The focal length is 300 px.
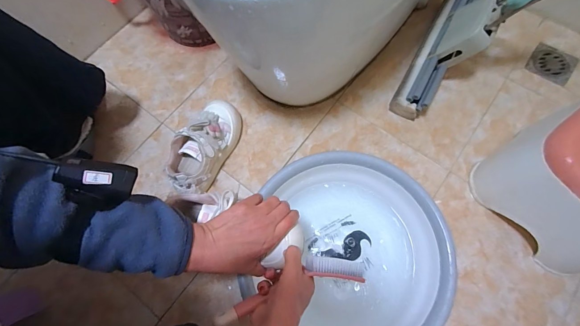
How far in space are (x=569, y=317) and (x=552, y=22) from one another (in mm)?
717

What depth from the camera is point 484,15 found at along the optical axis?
23.04 inches

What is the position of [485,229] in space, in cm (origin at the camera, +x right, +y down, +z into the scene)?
(40.1, 13.5, 60.1)

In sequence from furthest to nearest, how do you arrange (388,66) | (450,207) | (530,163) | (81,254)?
(388,66) → (450,207) → (530,163) → (81,254)

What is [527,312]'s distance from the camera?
0.543 metres

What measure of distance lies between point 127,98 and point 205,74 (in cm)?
19.8

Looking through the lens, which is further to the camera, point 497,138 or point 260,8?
point 497,138

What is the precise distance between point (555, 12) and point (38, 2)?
122.8cm

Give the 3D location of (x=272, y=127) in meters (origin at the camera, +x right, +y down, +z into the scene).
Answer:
(-0.041, -0.083, 0.696)

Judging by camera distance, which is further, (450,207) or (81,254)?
(450,207)

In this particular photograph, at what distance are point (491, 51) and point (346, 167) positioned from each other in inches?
21.05

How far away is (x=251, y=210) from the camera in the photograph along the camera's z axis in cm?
40.6

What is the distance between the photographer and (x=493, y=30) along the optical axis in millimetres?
583

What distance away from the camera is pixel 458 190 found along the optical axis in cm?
63.2

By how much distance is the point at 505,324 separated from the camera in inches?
21.27

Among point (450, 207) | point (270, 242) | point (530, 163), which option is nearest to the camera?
point (270, 242)

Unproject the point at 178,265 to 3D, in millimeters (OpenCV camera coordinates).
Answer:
(-128, 118, 344)

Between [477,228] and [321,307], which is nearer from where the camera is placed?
[321,307]

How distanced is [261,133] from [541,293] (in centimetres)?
63.9

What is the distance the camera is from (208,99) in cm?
72.5

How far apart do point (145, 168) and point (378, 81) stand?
0.587 meters

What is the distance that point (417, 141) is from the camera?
0.674 metres

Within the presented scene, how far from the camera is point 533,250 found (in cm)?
57.5
